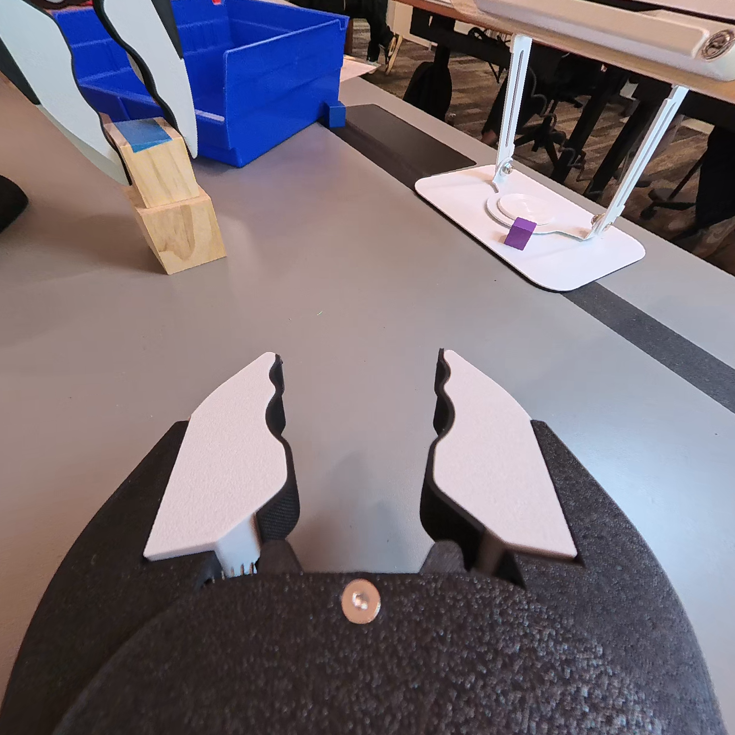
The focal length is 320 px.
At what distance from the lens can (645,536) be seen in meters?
0.18

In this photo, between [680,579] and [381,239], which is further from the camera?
[381,239]

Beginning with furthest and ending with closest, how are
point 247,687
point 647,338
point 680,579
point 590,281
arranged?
1. point 590,281
2. point 647,338
3. point 680,579
4. point 247,687

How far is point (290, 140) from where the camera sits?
0.45 meters

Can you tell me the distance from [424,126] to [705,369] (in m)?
0.50

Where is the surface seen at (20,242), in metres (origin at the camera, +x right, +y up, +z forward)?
(-0.295, 0.106, 0.271)

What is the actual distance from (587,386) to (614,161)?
1.85 meters

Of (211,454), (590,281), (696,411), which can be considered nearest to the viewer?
(211,454)

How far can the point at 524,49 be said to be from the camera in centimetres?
30.7

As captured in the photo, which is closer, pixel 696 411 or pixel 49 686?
pixel 49 686

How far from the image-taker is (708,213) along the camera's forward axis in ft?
5.12

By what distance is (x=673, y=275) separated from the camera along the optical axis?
0.34 meters

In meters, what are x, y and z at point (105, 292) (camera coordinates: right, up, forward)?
(-0.202, 0.057, 0.246)

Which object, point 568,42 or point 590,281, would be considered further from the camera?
point 590,281

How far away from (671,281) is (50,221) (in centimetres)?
59.2

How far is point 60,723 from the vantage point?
0.04 metres

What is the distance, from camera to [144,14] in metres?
0.18

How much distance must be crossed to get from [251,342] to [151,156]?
13.4cm

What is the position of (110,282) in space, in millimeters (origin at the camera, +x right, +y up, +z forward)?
(-204, 67, 253)

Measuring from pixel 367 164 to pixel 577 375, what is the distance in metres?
0.36

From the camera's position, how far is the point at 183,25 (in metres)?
0.46

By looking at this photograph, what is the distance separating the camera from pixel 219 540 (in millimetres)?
60

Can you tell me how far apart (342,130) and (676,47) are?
40.0cm
